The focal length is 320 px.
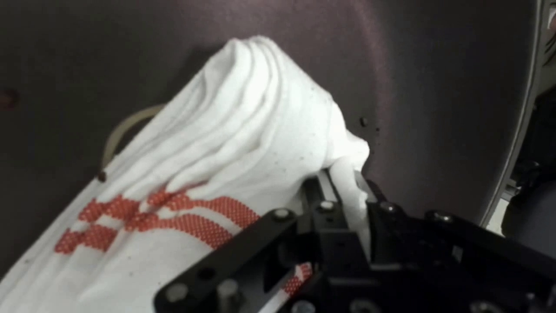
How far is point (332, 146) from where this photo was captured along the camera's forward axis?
0.520ft

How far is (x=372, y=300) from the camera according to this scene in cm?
7.4

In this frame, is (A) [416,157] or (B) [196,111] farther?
(A) [416,157]

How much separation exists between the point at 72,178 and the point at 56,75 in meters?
0.040

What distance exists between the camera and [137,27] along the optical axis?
0.116 meters

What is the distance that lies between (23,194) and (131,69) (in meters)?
0.063

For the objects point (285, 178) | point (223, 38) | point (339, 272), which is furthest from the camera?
point (285, 178)

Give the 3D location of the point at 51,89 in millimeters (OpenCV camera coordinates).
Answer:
(-80, -24, 112)

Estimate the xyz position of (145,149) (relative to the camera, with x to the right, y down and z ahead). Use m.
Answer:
(-0.054, -0.003, 0.130)

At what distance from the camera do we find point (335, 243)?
9.8 centimetres

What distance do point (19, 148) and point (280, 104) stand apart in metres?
0.100

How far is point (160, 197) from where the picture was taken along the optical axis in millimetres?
135

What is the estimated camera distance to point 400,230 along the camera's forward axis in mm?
110

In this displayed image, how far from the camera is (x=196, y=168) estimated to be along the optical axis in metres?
0.138

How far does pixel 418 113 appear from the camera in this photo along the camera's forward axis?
0.184 meters

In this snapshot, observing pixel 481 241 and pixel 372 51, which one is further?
pixel 372 51

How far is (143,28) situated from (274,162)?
0.076 metres
